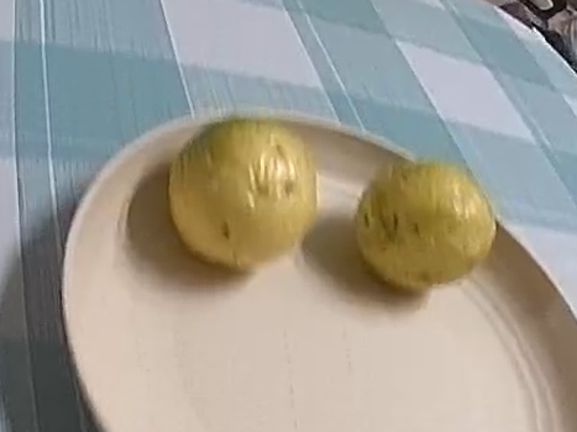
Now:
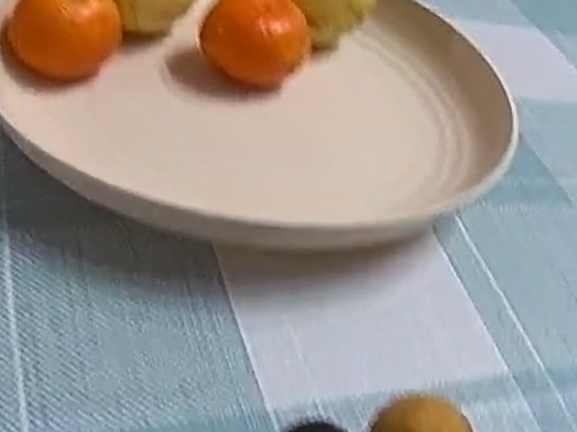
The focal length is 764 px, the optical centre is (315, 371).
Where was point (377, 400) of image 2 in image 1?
out of view
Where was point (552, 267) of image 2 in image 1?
out of view
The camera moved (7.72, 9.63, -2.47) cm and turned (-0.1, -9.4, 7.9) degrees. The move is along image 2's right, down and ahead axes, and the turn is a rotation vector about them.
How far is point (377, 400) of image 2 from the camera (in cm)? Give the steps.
Match in image 1: out of view, so can't triangulate
Depth by eye ≈ 20.6 cm
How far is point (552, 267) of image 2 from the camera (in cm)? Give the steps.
Match in image 1: out of view, so can't triangulate
Depth by eye ≈ 26.0 cm
